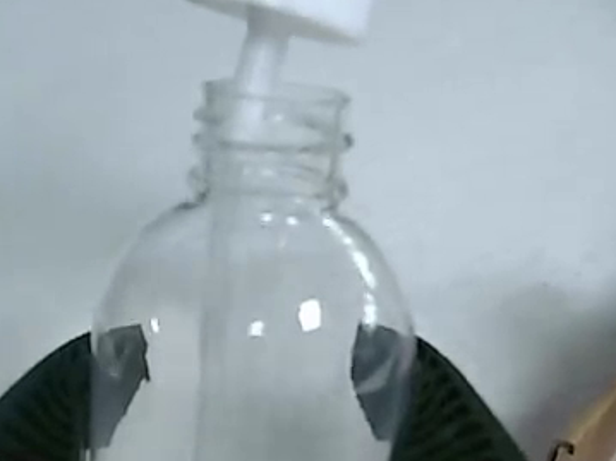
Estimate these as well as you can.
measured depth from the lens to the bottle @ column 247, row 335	96 mm
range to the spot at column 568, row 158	389 mm
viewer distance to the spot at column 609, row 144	399 mm
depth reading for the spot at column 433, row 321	304 mm
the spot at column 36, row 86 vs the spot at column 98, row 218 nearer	The spot at column 98, row 218
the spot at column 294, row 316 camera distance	96 mm
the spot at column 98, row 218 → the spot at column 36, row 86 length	133 mm
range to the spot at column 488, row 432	100 mm
